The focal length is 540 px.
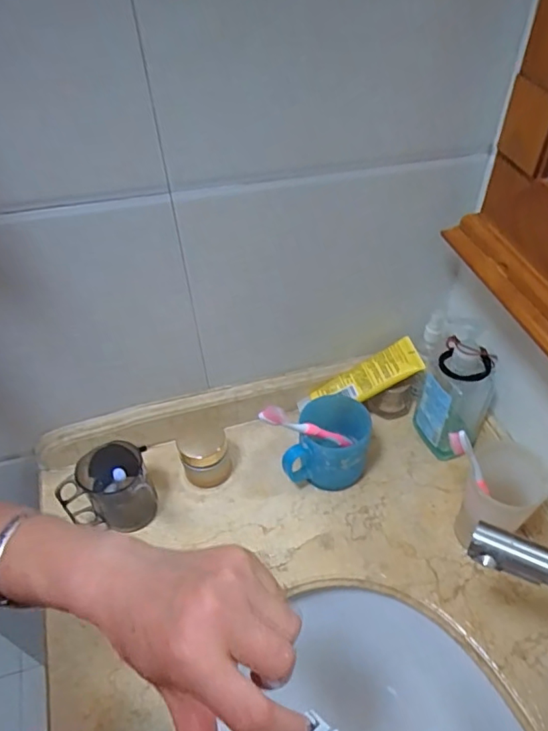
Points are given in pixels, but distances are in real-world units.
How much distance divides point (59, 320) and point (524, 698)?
0.604 meters

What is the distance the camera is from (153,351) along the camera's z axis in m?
0.647

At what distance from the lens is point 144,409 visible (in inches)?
27.17

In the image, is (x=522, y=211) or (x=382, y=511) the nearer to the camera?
(x=522, y=211)

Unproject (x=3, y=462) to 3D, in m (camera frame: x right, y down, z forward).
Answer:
(-0.328, 0.123, 0.684)

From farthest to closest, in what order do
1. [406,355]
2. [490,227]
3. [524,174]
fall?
[406,355], [490,227], [524,174]

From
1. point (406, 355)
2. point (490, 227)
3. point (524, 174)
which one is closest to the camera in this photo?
point (524, 174)

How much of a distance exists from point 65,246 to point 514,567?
0.474 m

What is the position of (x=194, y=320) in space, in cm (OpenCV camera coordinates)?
(-8.7, -4.7, 63.4)

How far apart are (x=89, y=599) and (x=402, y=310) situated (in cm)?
54.4

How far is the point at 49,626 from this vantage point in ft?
1.842

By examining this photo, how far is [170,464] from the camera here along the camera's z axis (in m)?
0.705

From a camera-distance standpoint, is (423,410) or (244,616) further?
(423,410)

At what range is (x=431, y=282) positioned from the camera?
2.269 feet

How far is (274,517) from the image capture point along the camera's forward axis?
0.634 m

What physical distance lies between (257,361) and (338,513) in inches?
8.70

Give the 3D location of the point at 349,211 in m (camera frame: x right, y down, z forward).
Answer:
(0.083, -0.160, 0.595)

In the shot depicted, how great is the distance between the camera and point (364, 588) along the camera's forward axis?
583 millimetres

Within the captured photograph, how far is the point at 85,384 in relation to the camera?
64.3 cm

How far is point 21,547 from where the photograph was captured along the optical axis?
0.311m

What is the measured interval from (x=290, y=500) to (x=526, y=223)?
398 mm

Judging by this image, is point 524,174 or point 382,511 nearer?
point 524,174

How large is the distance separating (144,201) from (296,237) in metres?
0.158
